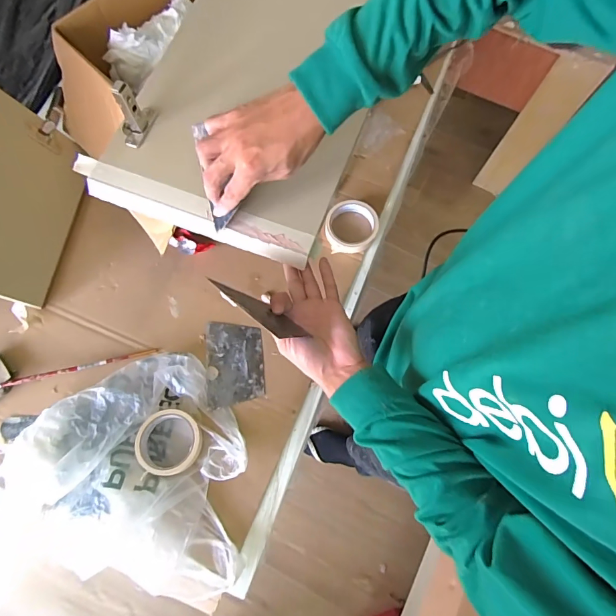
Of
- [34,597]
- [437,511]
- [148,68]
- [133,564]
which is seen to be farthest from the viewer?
[34,597]

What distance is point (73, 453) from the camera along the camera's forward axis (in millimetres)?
569

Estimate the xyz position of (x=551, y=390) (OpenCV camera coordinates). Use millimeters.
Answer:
(149, 51, 239)

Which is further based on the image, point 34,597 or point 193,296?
point 34,597

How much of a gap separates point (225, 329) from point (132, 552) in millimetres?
346

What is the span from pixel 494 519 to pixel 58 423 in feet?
1.91

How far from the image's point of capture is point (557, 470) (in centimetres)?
25.6

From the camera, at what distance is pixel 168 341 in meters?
0.67

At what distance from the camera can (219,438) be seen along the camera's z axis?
1.964ft

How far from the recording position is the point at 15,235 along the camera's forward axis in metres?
0.64

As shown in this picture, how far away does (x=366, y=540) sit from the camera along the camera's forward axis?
1.27 metres

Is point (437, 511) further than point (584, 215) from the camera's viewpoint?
Yes

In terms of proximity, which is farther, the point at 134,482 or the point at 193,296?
the point at 193,296

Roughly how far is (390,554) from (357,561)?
4.34 inches

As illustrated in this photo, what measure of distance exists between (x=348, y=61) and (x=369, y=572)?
1372 millimetres

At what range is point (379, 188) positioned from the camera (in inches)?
29.51

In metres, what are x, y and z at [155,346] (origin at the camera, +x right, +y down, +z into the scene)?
(-0.260, 0.066, 0.667)

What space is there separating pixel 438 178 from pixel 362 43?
1.43 m

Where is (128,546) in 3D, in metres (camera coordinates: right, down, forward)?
(-0.251, 0.334, 0.545)

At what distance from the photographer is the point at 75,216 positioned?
70.4 cm

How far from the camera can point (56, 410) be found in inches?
22.94

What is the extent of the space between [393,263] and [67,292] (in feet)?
3.58

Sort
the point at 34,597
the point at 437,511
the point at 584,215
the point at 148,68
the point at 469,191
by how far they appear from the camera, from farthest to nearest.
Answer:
the point at 469,191 → the point at 34,597 → the point at 148,68 → the point at 437,511 → the point at 584,215
